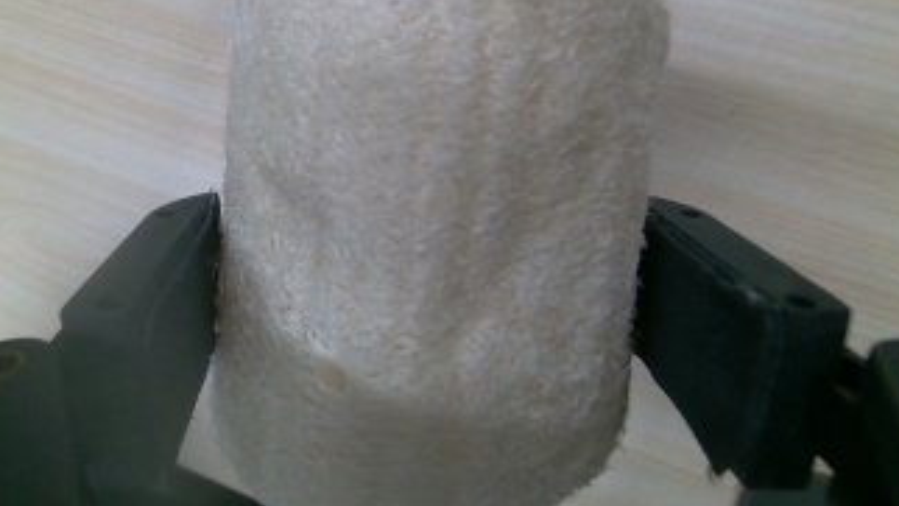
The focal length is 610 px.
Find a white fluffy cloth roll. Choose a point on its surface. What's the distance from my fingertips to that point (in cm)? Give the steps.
Where the fingertips would meet: at (412, 230), depth: about 11.2 cm
White fluffy cloth roll: at (450, 43), depth: about 6.1 cm
Forward = object depth - fingertip depth = 6.1 - 11.2 = -5.1 cm
Right of the fingertips: about 0.0 cm
Down from the fingertips: about -2.2 cm
Distance = sqrt(forward^2 + right^2 + down^2) = sqrt((-5.1)^2 + 0.0^2 + (-2.2)^2) = 5.6 cm
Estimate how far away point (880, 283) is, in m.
0.150
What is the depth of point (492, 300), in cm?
7.0
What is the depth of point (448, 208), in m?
0.066
